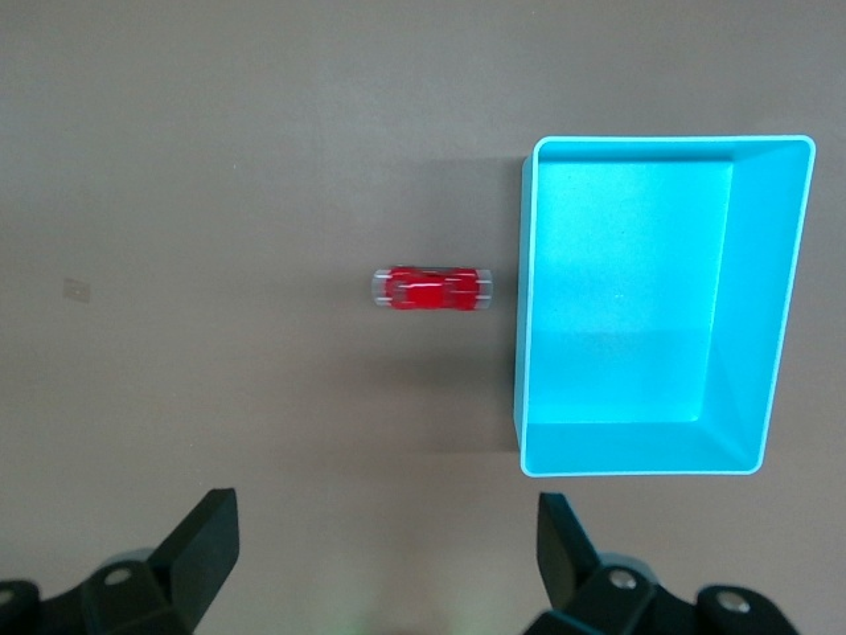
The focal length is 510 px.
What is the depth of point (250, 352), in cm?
57.9
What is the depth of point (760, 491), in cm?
62.2
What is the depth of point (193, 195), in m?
0.536
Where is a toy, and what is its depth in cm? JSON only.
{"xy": [431, 287], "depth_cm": 53.0}
